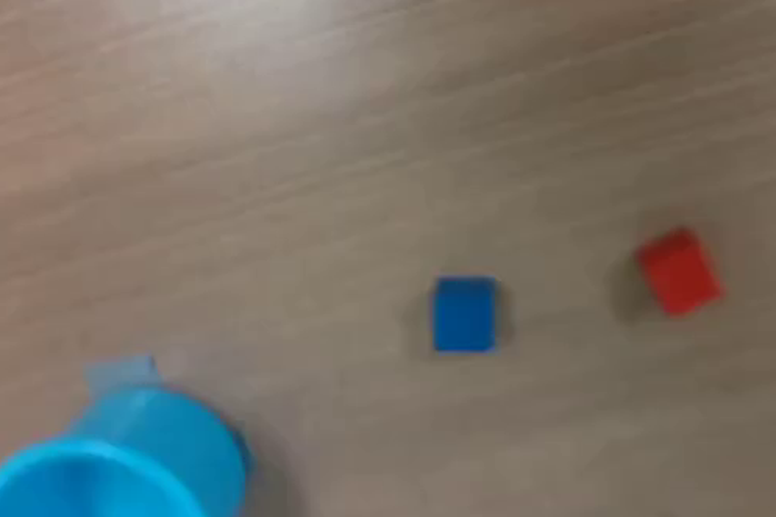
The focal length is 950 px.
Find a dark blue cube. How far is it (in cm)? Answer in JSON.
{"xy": [464, 305], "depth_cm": 39.3}
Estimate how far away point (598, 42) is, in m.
0.390
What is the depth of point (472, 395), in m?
0.434
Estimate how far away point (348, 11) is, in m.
0.390
